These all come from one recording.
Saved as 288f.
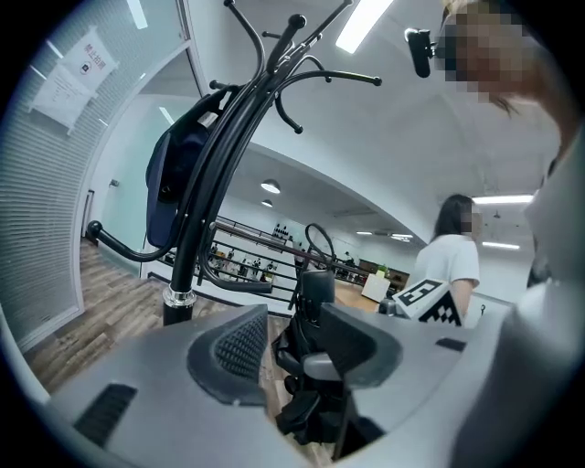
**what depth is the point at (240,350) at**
0.07 m

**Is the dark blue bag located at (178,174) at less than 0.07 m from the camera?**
no

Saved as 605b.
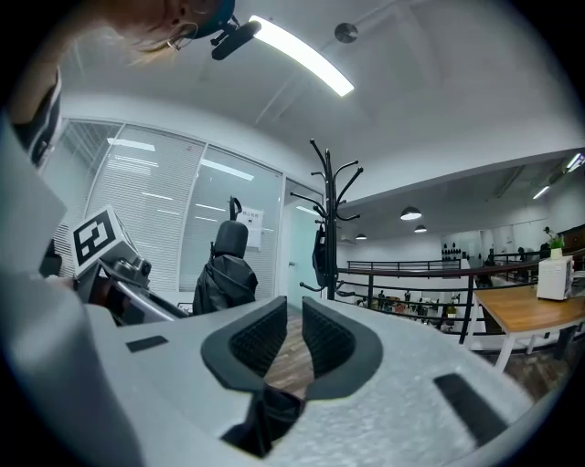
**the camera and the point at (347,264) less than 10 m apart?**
yes

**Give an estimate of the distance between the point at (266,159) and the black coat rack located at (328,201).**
1.57 m

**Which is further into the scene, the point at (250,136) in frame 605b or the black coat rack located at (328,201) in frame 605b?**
the point at (250,136) in frame 605b

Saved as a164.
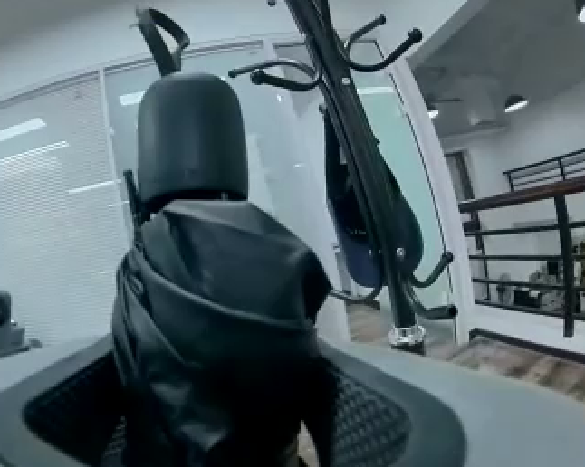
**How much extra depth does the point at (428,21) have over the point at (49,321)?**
0.49 m

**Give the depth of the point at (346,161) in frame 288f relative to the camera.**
1.94 m

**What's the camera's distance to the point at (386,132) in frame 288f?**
1.90 m

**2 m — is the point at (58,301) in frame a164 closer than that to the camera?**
yes

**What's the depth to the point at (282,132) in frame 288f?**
1.67 m

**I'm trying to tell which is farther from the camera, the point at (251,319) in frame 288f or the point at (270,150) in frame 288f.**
the point at (270,150) in frame 288f

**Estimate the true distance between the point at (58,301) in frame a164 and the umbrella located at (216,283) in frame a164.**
1.69 m

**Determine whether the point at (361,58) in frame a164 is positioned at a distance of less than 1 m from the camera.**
no

